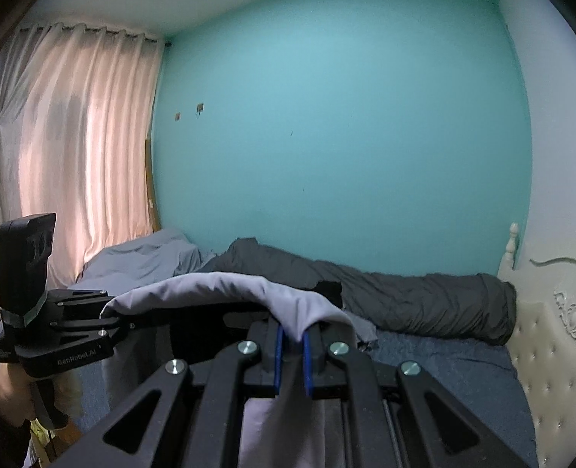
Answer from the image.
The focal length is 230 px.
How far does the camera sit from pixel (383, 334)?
0.988 m
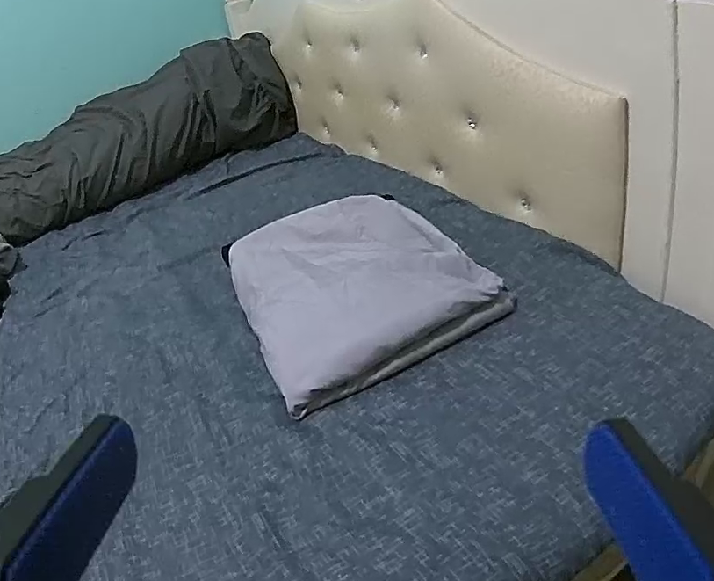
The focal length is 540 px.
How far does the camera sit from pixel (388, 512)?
0.440 m
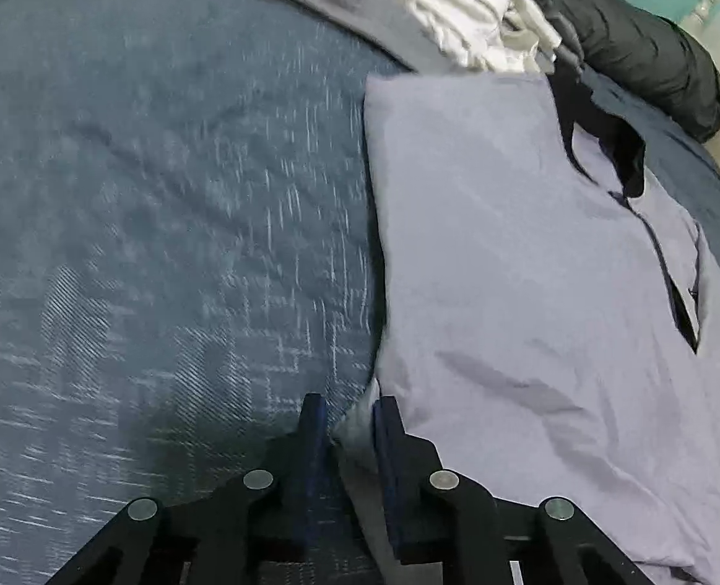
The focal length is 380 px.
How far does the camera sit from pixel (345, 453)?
0.122 m
